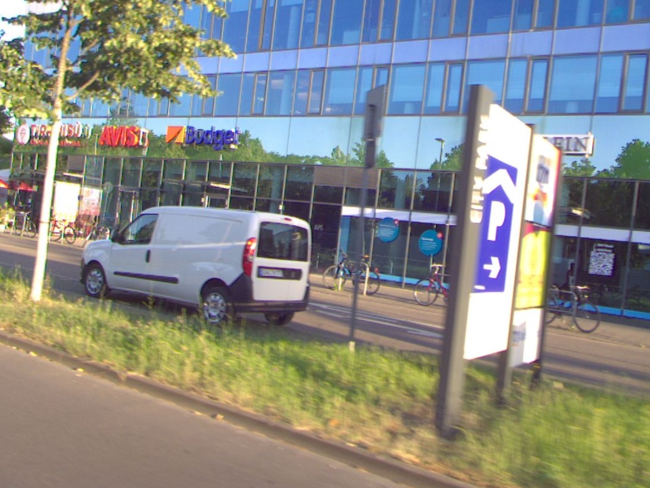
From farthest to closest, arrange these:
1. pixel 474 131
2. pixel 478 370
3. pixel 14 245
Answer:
pixel 14 245 > pixel 478 370 > pixel 474 131

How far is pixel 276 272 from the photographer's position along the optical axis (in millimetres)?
10257

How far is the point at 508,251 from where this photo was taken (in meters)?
6.24

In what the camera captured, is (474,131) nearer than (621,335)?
Yes

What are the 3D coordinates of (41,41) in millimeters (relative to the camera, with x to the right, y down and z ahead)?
(-4263, -2945, 9763)

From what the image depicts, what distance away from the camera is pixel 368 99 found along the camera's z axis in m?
7.61

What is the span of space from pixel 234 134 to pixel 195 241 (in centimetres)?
1489

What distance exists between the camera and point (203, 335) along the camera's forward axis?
806cm

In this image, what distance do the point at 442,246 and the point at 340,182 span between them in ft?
14.7

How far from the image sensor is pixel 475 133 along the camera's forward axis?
5.13m

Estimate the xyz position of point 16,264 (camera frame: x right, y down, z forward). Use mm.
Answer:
(-8373, 528, 17629)

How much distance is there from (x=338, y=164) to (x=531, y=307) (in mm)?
15726

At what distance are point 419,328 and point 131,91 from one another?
7126 millimetres

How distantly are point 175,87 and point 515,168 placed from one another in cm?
548

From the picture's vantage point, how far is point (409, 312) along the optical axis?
15.5 metres

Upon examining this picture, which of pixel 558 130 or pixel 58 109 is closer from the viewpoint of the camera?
pixel 58 109

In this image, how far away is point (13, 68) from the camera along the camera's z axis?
10.3 m

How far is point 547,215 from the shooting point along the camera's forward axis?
7.32 meters

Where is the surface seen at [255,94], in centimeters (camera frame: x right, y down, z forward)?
(-268, -559, 2476)

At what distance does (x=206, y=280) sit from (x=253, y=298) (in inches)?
34.6

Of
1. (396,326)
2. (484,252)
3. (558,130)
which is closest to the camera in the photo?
(484,252)

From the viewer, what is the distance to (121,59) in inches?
360

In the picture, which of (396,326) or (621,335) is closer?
(396,326)
